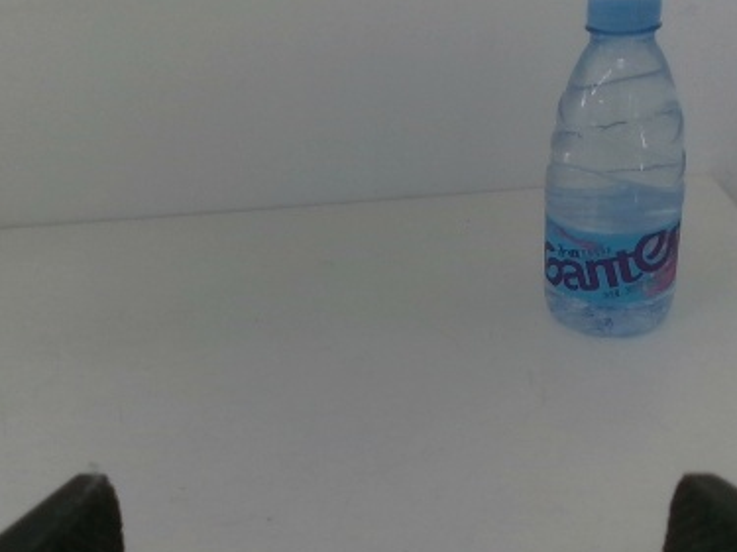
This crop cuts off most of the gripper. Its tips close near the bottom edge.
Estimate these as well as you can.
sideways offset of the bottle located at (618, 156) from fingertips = Right by 0.116 metres
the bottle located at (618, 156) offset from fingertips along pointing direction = 0.304 metres
